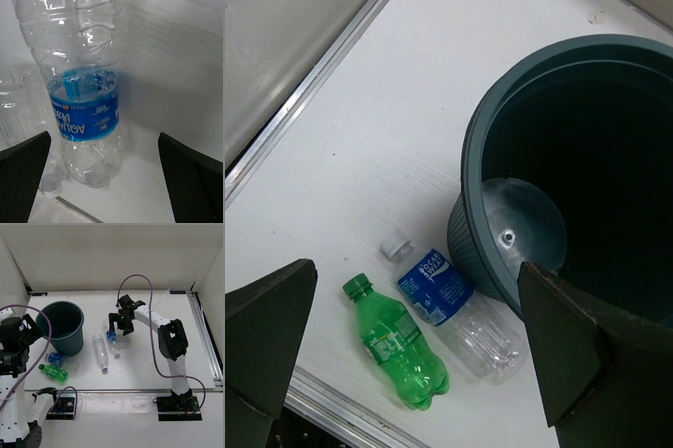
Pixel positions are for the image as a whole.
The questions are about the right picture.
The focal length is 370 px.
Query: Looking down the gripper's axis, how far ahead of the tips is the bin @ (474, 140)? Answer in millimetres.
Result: 110 mm
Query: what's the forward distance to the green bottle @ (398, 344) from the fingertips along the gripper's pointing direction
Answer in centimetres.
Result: 6.8 cm
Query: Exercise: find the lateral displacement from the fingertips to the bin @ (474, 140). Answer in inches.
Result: right 1.4 in
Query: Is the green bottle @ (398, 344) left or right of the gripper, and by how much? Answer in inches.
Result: left 1.0 in
